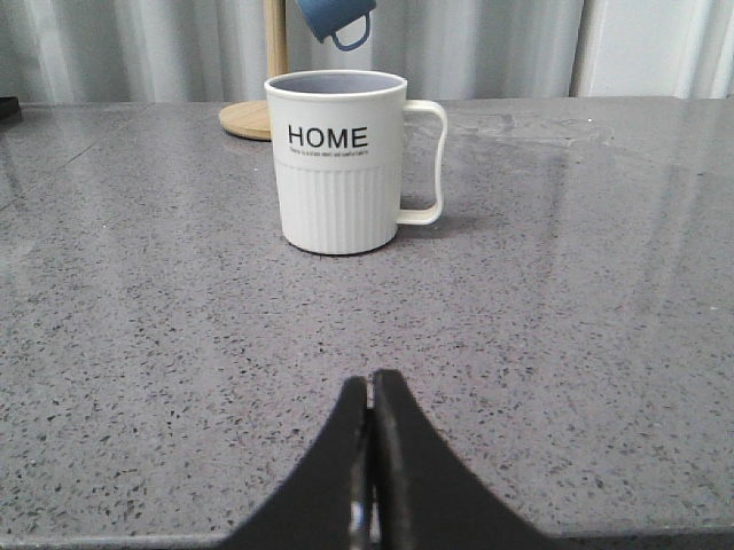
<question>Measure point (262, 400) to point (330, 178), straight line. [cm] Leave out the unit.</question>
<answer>13.9</answer>
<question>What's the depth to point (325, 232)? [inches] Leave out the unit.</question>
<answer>13.3</answer>
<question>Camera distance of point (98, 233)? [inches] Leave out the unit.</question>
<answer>14.7</answer>
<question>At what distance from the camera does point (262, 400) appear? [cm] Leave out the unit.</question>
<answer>23.1</answer>
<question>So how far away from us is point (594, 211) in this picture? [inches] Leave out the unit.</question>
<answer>16.1</answer>
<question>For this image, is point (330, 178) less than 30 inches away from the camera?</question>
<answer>yes</answer>
